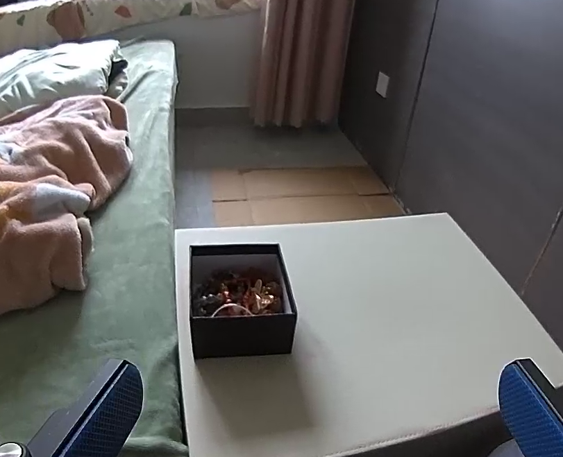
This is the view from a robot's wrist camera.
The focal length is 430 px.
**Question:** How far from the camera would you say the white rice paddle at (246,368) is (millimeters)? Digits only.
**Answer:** no white rice paddle in view

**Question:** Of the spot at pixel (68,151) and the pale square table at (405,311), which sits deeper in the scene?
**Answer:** spot at pixel (68,151)

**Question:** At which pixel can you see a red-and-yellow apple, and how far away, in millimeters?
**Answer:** not in the image

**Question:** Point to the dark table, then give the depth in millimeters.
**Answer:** no dark table visible

